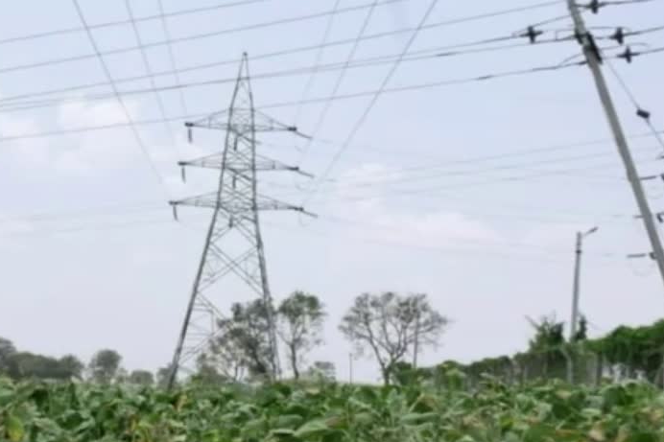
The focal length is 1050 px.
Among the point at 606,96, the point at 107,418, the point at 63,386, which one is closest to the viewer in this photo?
the point at 107,418

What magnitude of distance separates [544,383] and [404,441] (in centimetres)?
166

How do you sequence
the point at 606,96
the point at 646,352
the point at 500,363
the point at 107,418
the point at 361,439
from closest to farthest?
the point at 361,439, the point at 107,418, the point at 500,363, the point at 606,96, the point at 646,352

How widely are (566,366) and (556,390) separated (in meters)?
4.45

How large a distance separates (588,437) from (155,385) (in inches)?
74.9

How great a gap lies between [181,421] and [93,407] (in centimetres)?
27

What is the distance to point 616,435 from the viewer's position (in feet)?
6.62

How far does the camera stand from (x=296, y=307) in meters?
35.1

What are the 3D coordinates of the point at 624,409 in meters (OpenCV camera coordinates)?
(0.69, 0.45, 2.49)

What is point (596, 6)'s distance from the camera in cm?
2011

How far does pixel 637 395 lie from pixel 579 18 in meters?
18.1

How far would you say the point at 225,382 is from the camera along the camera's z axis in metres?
3.47

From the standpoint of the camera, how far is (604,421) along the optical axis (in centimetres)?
214

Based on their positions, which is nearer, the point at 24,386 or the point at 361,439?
the point at 361,439

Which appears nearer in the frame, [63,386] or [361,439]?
[361,439]

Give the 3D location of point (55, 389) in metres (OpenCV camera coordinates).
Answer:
(-0.75, 0.46, 2.84)

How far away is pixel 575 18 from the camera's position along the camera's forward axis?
20.0m

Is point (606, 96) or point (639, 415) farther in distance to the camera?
point (606, 96)

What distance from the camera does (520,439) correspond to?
195 cm

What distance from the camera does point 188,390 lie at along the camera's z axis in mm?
3064

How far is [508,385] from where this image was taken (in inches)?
129

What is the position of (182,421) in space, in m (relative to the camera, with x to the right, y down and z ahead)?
(-0.34, 0.46, 2.43)

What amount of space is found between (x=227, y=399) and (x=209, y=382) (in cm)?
56
